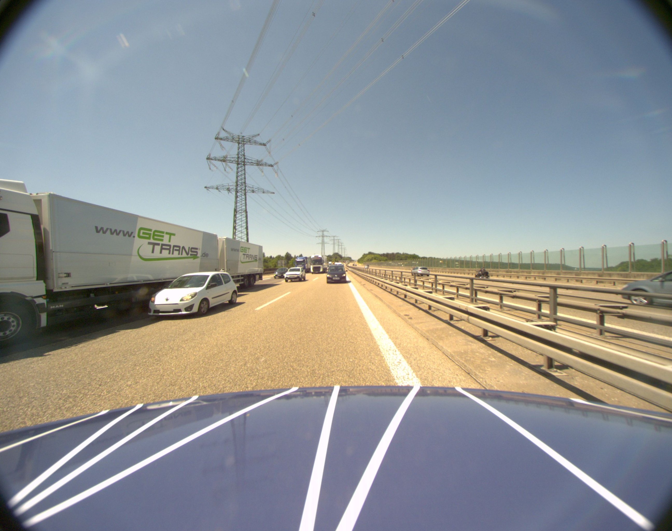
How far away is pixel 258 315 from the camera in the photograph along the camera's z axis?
825cm

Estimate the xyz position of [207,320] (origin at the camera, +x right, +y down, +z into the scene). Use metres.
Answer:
(-4.33, 1.74, 7.87)

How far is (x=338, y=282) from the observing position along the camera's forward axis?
22694mm

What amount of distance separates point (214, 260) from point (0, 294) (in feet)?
28.7

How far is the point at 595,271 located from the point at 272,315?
30601 millimetres

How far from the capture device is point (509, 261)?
33617mm

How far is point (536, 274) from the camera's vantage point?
29.0m

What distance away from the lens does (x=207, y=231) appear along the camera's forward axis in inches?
511

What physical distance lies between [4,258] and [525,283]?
103 ft

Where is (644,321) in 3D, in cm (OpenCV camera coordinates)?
(519, 91, 399)

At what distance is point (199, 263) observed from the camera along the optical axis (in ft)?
40.0

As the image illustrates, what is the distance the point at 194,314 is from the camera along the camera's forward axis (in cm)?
760

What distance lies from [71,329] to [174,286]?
284 cm

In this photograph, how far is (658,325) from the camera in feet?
12.3

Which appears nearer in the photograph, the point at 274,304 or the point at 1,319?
the point at 1,319

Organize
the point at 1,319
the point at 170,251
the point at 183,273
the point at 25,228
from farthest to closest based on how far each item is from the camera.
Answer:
the point at 183,273
the point at 170,251
the point at 25,228
the point at 1,319

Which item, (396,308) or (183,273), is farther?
(183,273)

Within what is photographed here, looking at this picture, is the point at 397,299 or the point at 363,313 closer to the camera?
the point at 363,313

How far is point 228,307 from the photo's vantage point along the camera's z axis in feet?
33.5

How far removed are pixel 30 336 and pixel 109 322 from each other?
97.7 inches

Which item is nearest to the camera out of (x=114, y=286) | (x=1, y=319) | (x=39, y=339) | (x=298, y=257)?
(x=1, y=319)

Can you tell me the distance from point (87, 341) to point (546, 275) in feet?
117

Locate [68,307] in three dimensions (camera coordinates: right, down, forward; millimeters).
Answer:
(-7188, 1037, 6302)
